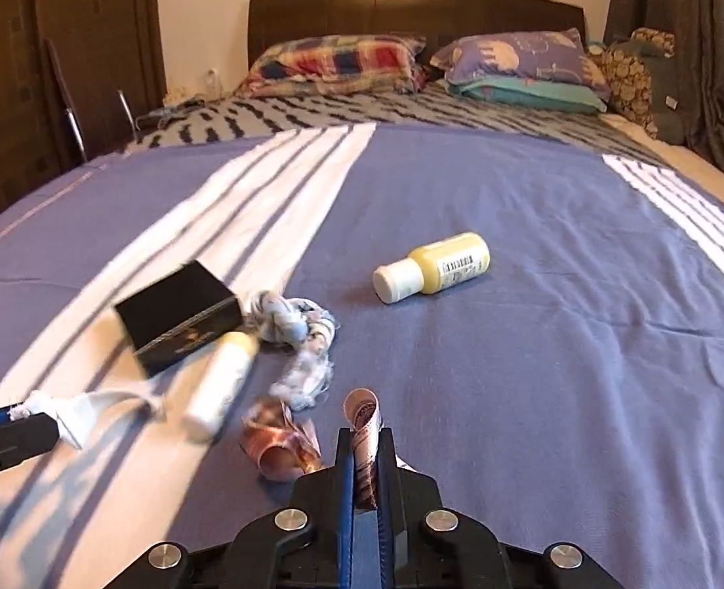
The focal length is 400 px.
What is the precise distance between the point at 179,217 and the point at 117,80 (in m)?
1.63

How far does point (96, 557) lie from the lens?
0.366 ft

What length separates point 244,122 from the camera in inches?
38.88

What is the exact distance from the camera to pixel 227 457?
0.521ft

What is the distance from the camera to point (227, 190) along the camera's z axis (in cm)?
47.3

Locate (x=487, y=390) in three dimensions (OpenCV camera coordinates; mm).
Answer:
(61, 45, 185)

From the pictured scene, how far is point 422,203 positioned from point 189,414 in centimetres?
30.5

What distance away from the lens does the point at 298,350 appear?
211 millimetres

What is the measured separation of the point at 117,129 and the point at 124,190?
4.215ft

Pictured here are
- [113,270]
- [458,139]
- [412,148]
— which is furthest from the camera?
[458,139]

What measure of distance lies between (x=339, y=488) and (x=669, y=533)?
14.8 cm

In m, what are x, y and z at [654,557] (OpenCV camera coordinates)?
(0.117, 0.098, 0.102)

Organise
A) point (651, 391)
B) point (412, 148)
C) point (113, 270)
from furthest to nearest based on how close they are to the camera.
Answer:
point (412, 148) > point (113, 270) > point (651, 391)

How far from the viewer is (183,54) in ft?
5.43

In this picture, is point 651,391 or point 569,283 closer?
point 651,391

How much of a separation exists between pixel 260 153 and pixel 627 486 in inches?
25.00

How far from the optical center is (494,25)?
52.42 inches

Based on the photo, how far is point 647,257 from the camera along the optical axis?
0.33 metres

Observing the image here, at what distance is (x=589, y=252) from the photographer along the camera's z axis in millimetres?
324

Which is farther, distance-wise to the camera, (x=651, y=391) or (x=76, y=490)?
(x=651, y=391)

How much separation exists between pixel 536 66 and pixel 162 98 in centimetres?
175.6

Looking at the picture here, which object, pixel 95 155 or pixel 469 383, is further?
pixel 95 155

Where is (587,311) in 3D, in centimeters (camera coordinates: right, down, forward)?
(15.3, 0.8, 24.5)
